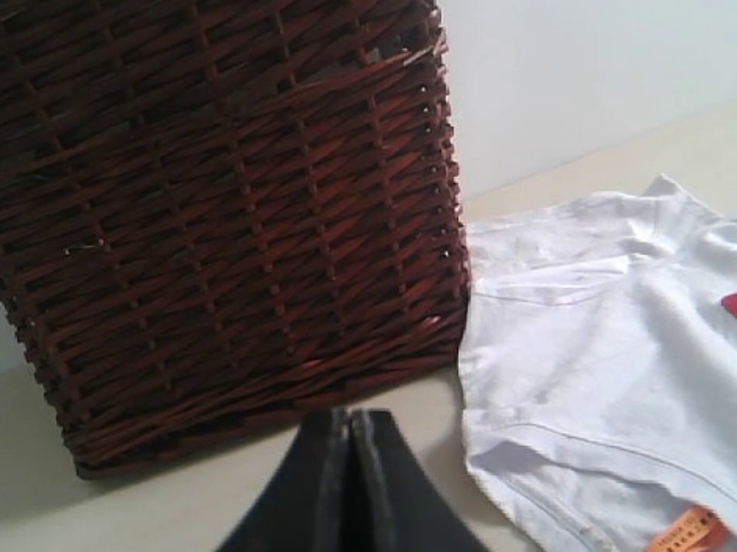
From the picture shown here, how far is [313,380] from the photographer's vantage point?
0.480 metres

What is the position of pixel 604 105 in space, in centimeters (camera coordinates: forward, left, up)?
(73.1, -22.2, 16.1)

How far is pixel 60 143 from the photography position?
38.6cm

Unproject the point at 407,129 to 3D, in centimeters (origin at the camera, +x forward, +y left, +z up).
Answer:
(43.1, -2.2, 8.3)

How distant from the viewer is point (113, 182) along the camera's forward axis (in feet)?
1.312

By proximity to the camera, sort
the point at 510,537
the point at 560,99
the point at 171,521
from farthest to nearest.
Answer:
the point at 560,99 > the point at 171,521 > the point at 510,537

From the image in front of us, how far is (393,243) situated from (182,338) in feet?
0.447

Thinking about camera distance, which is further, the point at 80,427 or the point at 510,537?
the point at 80,427

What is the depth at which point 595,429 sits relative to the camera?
42.1 cm

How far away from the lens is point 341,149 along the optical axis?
42.2cm

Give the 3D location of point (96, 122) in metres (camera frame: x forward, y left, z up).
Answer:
(0.386, 0.138, 0.077)

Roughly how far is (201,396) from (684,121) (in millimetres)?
552

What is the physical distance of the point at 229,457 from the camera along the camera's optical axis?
0.483m

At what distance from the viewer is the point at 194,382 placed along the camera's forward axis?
46.2cm

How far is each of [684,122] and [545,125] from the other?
0.147m

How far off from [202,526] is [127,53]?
25.7 centimetres

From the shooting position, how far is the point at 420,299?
484 mm

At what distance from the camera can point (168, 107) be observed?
389 mm

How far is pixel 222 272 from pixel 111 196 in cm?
7.4

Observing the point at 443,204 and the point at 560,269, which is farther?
the point at 560,269

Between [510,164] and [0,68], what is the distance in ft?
1.568

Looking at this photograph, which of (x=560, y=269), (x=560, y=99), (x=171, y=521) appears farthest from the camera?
(x=560, y=99)

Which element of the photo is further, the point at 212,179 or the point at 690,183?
the point at 690,183
